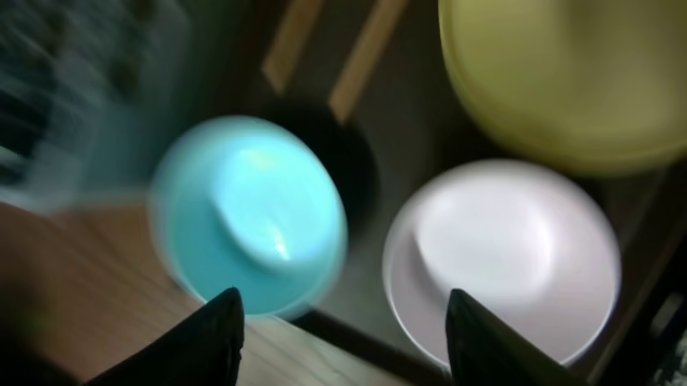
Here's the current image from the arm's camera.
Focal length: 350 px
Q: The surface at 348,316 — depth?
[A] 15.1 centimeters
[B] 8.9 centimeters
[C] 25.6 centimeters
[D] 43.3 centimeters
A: C
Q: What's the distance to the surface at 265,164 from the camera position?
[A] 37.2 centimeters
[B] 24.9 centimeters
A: B
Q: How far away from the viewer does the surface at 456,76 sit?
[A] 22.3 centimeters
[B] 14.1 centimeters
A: A
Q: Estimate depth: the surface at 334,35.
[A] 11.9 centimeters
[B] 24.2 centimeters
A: B
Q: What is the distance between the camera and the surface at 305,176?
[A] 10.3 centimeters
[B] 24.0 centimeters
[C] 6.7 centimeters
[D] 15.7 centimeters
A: B
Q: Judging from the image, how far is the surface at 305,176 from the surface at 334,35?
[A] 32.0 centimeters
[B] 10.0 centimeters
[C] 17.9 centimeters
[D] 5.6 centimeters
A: B
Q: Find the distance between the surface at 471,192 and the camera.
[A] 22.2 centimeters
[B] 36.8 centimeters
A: A
